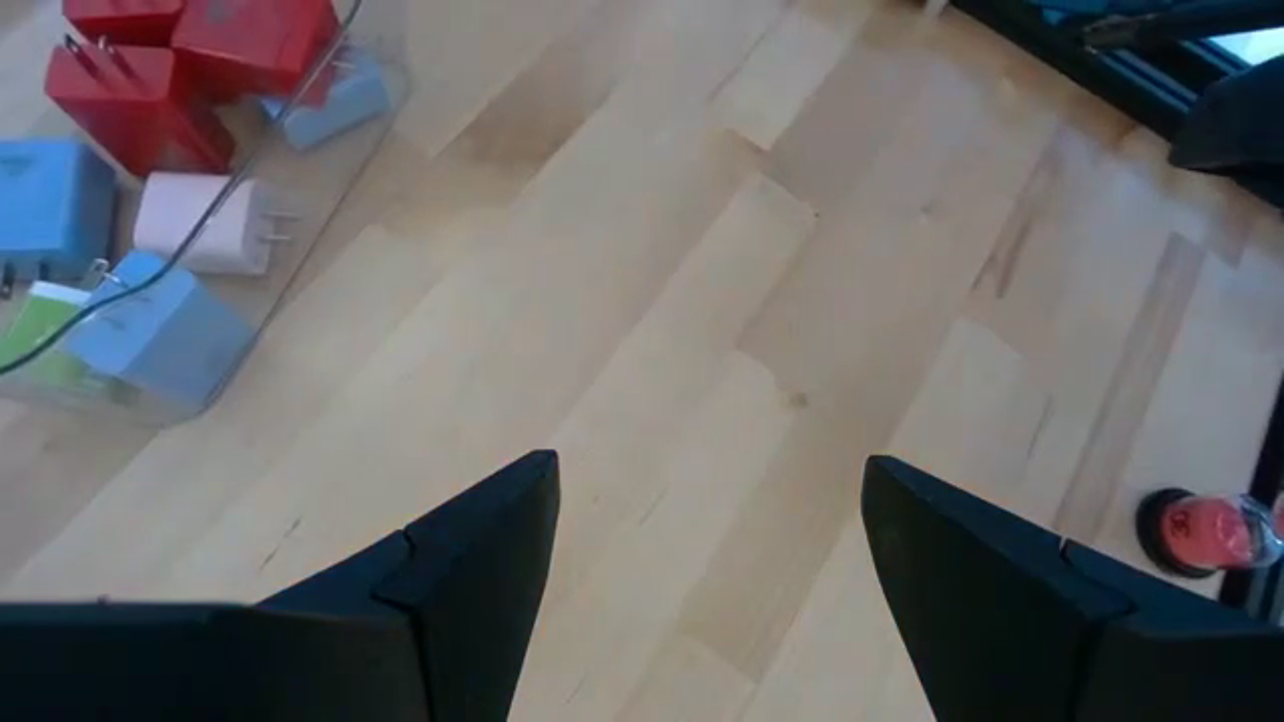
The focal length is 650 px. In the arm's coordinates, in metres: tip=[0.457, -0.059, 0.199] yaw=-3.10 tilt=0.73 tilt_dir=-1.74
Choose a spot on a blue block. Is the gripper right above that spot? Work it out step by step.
Blue block: pixel (55, 179)
Spot straight below the gripper: (589, 564)
Gap right in the image ≈ -0.242 m
Gap up in the image ≈ 0.156 m
Image right, in the arm's axes = (cos(yaw), sin(yaw)) = (cos(-3.10), sin(-3.10)) = (-0.999, -0.042)
Image up, in the arm's axes = (-sin(yaw), cos(yaw)) = (0.042, -0.999)
Move = gap right × image right + gap up × image up = -0.242 × (-0.999, -0.042) + 0.156 × (0.042, -0.999) = (0.248, -0.146) m
Goal = tip + move = (0.457, -0.059) + (0.248, -0.146) = (0.705, -0.205) m
Length of the move = √(0.248² + (-0.146)²) = 0.288 m
Lined up (within 0.02 m)? 0.288 ≥ 0.02, so no
